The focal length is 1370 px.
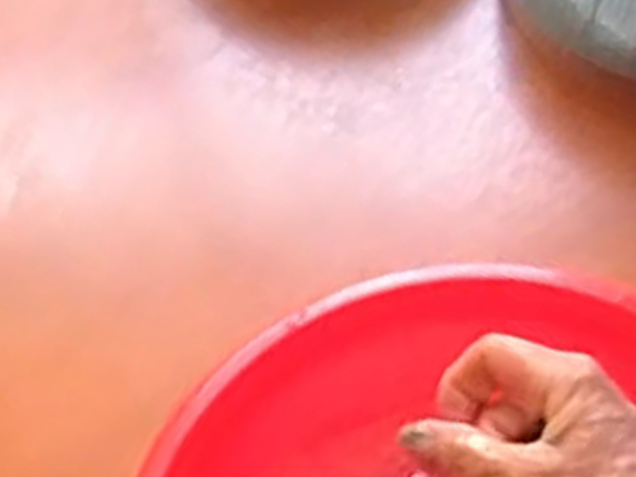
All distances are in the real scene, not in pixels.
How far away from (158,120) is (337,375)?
0.239 metres

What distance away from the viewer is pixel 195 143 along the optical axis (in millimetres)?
762

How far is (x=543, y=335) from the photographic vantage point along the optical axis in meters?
0.587

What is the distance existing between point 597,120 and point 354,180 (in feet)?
0.454

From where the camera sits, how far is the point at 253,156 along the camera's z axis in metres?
0.757

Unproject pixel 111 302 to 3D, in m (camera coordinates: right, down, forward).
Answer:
(-0.106, 0.032, 0.726)

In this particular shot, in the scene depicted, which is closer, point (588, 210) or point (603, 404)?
point (603, 404)

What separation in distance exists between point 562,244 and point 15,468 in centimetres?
29.5

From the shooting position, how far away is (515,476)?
1.556ft

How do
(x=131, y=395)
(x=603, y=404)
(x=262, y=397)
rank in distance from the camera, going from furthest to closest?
(x=131, y=395) → (x=262, y=397) → (x=603, y=404)

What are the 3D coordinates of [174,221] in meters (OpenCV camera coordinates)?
(-0.076, -0.009, 0.746)

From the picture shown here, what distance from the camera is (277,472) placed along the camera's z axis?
578 millimetres

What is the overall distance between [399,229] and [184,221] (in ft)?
0.378

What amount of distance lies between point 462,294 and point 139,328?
20.3 cm

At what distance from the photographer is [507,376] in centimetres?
50.8

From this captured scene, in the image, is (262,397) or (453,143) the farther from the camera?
(453,143)

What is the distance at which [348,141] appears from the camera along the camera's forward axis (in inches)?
30.08

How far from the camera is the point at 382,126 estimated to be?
30.27 inches

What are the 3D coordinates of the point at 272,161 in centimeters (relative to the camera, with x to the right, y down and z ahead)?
(-2.5, -4.2, 75.7)

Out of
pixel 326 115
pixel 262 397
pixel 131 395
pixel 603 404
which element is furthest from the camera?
pixel 326 115

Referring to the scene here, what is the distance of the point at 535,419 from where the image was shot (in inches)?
19.61

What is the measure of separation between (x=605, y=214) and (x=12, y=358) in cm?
31.4
